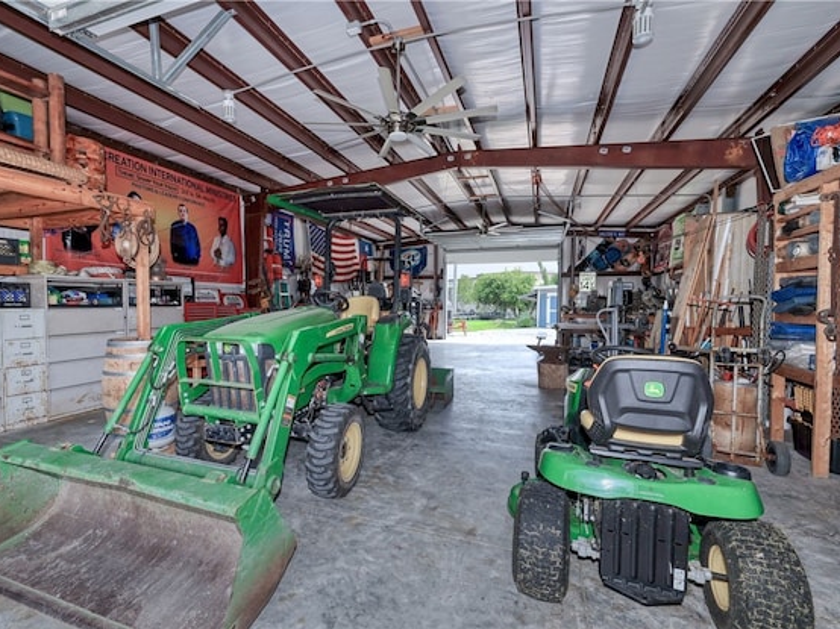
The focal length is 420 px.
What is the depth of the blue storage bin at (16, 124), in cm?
382.2
